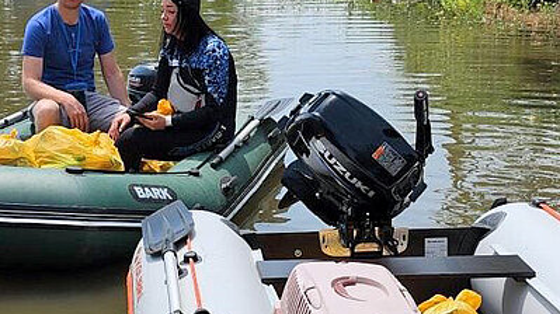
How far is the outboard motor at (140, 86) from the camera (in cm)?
719.5
